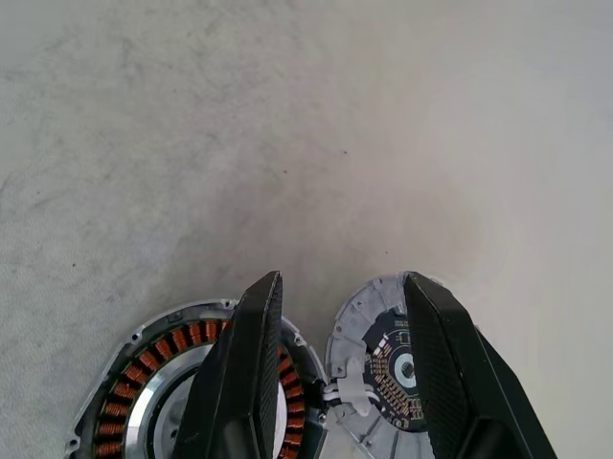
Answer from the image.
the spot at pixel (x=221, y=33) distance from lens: 7.9 inches.
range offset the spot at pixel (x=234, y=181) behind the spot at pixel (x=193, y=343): 2.1 inches.
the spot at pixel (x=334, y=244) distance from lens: 7.9 inches.
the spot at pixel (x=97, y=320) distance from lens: 5.4 inches.
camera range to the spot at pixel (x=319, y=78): 9.0 inches.
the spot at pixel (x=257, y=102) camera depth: 7.9 inches.
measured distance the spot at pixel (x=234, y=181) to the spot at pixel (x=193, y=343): 3.2 inches.
